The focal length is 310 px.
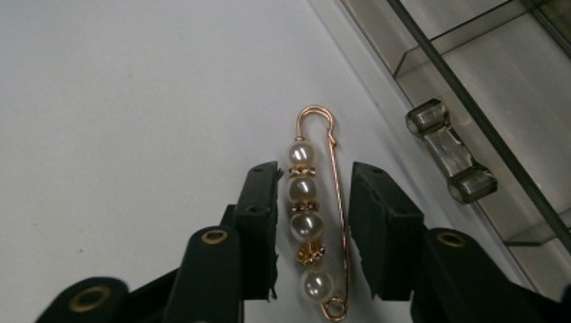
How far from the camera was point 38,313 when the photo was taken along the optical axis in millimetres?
110

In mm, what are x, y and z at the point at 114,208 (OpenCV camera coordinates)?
(-65, 18, 118)

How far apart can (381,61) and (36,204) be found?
0.488 feet

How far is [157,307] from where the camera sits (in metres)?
0.062

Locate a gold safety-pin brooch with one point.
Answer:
(314, 221)

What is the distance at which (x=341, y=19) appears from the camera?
0.134 m

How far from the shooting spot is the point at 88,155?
0.125 m

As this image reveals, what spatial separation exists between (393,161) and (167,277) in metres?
0.086

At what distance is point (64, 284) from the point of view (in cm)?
11.2

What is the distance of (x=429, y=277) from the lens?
62mm

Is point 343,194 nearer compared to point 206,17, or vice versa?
point 343,194

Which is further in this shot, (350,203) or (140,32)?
(140,32)

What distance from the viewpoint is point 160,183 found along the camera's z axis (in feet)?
0.394

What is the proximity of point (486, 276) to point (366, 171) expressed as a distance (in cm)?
3.8

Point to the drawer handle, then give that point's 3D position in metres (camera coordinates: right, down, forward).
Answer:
[452,150], at (0.054, -0.004, 0.102)

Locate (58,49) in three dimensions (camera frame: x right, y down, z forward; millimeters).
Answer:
(-103, -51, 140)

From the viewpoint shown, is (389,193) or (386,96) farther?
(386,96)

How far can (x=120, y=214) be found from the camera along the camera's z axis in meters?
0.118

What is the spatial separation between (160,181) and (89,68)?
6.4cm
